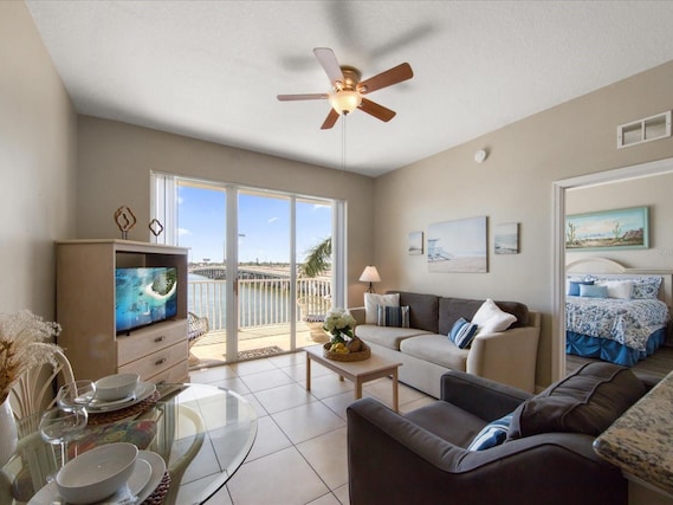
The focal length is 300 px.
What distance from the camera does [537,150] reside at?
9.68ft

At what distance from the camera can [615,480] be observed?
65cm

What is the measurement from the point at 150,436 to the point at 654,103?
3.76 meters

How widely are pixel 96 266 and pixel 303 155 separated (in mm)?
2666

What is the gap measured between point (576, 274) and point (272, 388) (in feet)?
18.3

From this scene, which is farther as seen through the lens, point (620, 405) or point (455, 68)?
point (455, 68)

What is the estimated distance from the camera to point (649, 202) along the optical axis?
4644 mm

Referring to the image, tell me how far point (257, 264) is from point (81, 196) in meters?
1.98

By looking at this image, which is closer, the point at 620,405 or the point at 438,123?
the point at 620,405

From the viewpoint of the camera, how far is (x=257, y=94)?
251 cm

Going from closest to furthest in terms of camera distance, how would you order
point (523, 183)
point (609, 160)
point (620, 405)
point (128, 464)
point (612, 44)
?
1. point (128, 464)
2. point (620, 405)
3. point (612, 44)
4. point (609, 160)
5. point (523, 183)

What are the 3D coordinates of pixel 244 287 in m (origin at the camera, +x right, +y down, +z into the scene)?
(-1.29, 0.49, 4.06)

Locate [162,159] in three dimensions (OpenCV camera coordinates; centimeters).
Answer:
(-192, -103, 318)

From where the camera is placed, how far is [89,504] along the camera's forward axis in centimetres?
70

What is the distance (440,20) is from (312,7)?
763 millimetres

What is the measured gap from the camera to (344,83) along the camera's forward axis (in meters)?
2.09

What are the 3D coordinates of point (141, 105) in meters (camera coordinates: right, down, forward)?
(-1.80, -1.35, 2.66)

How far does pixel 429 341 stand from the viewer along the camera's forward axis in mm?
3072

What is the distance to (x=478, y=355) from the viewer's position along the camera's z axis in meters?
2.46

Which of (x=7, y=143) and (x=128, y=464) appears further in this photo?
(x=7, y=143)

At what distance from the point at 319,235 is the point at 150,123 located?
8.31 ft

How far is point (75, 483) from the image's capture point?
2.43ft

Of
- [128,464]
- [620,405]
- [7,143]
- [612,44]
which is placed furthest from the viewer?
[612,44]
